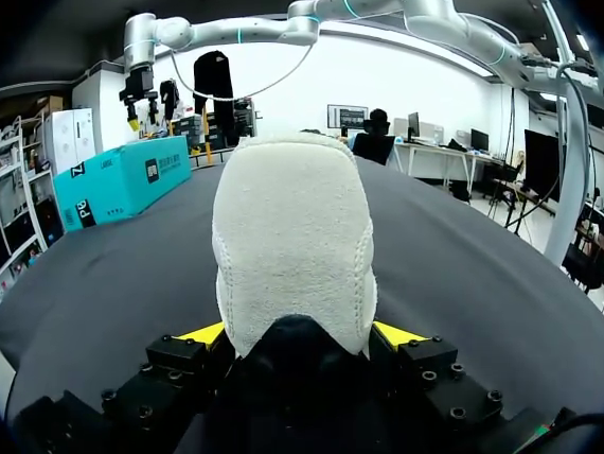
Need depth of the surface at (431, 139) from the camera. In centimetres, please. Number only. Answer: 309.7
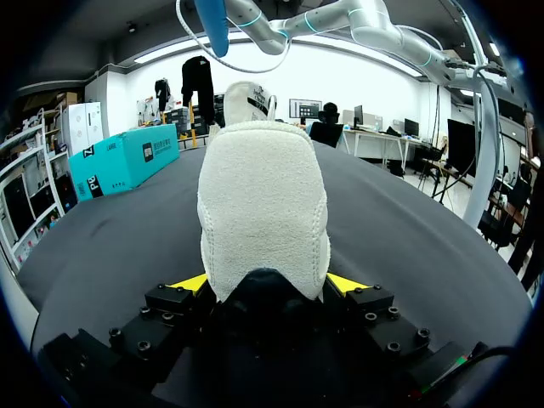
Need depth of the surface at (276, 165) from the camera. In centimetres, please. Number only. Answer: 6.7
